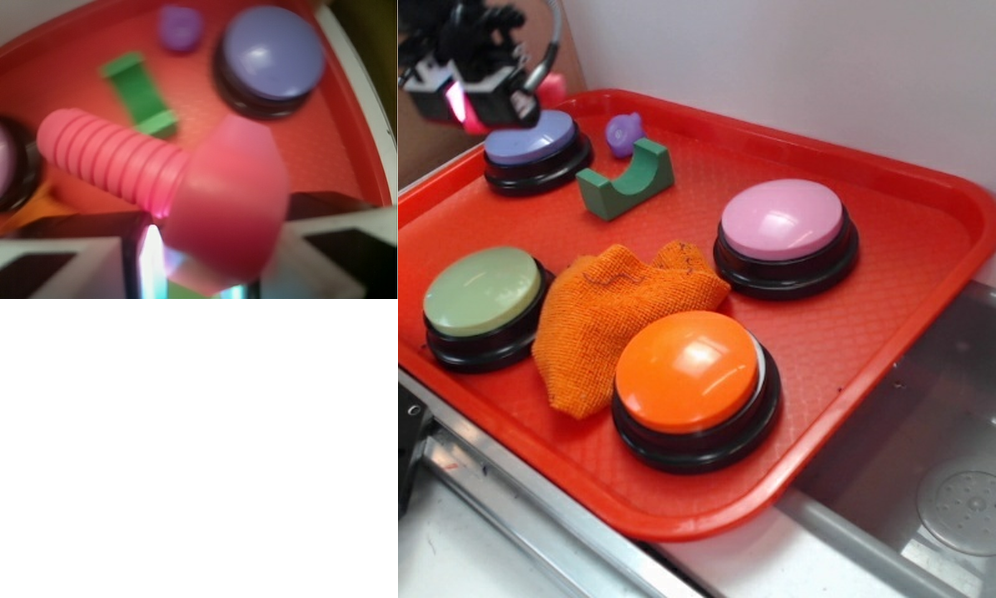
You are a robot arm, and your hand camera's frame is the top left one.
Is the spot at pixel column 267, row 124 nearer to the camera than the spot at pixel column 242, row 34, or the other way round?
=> The spot at pixel column 242, row 34
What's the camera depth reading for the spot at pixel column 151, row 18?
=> 178 millimetres
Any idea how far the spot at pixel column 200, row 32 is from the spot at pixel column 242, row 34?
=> 40 millimetres
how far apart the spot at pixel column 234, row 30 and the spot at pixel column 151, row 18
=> 83 millimetres
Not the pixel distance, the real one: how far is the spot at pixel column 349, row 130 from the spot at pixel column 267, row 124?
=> 67 millimetres
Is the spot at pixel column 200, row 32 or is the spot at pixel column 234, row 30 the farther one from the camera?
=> The spot at pixel column 200, row 32
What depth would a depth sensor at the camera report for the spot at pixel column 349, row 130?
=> 160 millimetres
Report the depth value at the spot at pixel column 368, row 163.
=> 153 millimetres
